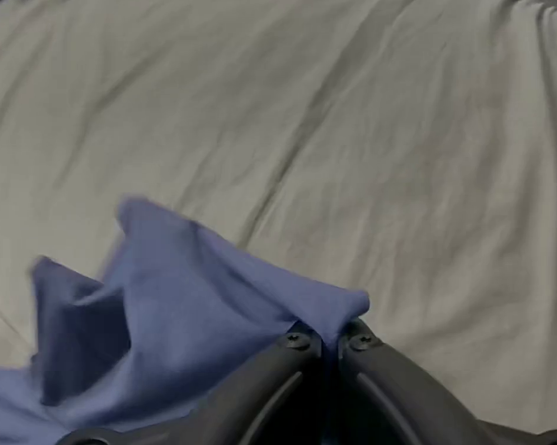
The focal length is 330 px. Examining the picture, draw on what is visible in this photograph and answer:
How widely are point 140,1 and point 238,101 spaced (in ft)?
1.07

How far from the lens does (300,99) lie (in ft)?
0.85

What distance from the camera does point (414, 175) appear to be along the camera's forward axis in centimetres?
21.3

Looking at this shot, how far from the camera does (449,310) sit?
16.6cm

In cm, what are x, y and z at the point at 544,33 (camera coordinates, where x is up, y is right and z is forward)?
(27.6, 38.8, 33.0)

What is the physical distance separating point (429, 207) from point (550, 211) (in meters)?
0.10

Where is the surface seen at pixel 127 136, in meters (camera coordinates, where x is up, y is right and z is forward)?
(0.065, -0.123, 0.250)

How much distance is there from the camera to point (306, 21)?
0.33 meters

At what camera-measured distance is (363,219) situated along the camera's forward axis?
199mm

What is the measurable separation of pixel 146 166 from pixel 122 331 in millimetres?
120

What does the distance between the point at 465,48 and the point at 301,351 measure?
36.7 cm

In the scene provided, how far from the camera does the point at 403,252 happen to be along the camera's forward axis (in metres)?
0.19

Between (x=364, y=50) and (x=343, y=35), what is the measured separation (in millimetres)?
35

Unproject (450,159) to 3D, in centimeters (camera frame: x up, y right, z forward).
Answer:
(4.5, 12.4, 21.8)

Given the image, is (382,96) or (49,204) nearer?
(49,204)

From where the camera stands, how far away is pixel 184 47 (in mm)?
315

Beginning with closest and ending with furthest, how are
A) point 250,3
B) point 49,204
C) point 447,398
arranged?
point 447,398
point 49,204
point 250,3

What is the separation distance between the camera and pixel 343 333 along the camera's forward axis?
100mm

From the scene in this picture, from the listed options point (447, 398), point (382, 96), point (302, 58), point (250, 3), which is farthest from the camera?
point (250, 3)

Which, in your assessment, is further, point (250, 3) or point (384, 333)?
point (250, 3)

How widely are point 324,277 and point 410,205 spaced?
0.07 m

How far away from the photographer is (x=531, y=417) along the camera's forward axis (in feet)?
0.42

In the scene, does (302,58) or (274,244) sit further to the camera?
(302,58)
